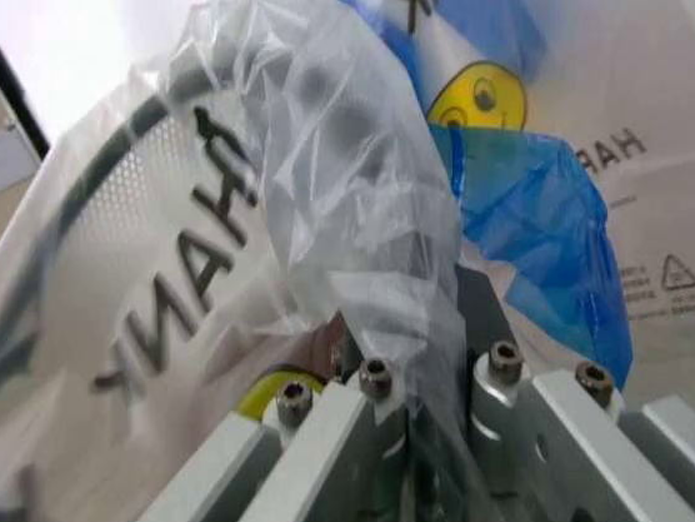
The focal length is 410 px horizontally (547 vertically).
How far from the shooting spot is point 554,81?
246mm

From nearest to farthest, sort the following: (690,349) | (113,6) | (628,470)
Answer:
1. (628,470)
2. (690,349)
3. (113,6)

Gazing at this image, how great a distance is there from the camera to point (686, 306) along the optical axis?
21.9 cm

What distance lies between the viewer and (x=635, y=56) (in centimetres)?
19.7

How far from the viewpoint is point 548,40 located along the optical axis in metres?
0.238

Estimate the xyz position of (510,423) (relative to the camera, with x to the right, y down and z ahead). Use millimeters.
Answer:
(36, 27, 88)

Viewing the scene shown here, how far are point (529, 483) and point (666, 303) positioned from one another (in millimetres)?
206

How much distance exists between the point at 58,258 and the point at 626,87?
0.279 meters

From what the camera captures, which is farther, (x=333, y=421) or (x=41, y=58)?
(x=41, y=58)

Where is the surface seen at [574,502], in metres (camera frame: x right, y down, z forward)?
(0.040, 0.032, 0.069)

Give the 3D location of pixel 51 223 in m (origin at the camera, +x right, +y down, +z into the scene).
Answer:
(-0.121, -0.011, 0.169)

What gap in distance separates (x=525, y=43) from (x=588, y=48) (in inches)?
1.68

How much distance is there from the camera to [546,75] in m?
0.248

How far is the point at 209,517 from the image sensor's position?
0.211 ft

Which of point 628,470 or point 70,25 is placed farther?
point 70,25

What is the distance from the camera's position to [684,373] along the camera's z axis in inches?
10.79

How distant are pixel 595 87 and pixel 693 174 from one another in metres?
0.060

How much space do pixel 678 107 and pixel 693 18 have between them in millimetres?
33

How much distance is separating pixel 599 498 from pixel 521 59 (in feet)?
0.806

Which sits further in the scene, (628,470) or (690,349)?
(690,349)

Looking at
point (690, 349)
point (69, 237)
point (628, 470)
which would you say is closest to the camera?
point (628, 470)

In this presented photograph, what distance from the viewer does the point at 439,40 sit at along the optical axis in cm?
30.5

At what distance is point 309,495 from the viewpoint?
0.062 metres
